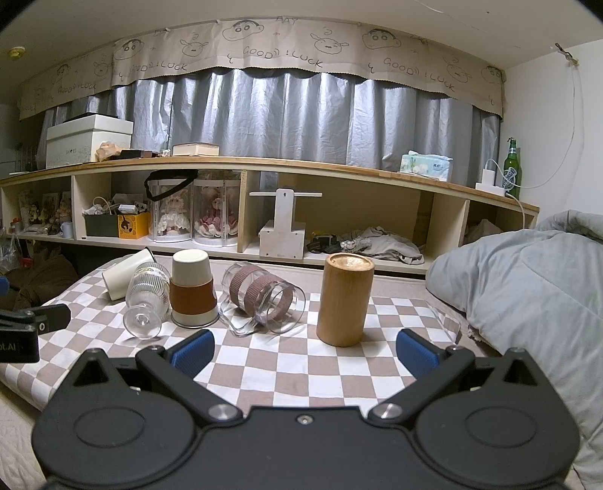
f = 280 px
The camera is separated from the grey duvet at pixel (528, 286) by 435 mm.
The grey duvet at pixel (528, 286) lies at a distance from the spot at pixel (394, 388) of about 376 mm.
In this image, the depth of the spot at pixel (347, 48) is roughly 872 mm.
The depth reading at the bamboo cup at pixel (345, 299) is 367 mm.
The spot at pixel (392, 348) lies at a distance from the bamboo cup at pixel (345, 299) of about 109 mm.
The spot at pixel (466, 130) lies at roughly 961 mm from the camera.
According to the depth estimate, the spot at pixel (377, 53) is 875 mm from the camera.
